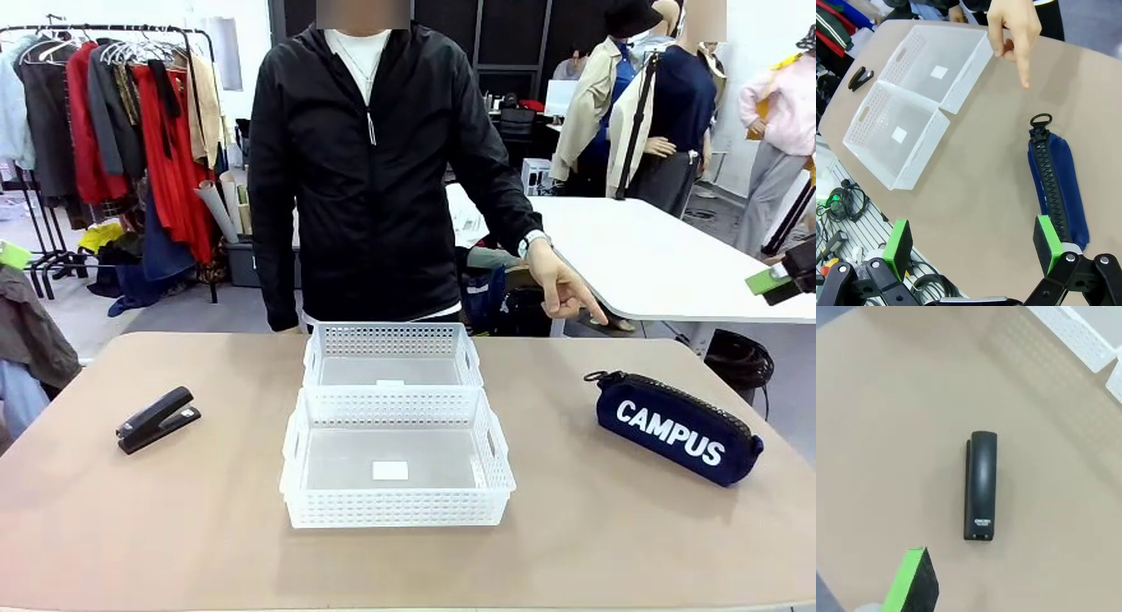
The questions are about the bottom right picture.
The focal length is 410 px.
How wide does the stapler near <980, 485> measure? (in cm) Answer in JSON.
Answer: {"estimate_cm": 3.4}
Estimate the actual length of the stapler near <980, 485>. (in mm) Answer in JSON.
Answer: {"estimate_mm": 117}
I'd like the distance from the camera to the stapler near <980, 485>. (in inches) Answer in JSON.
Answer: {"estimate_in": 16.6}
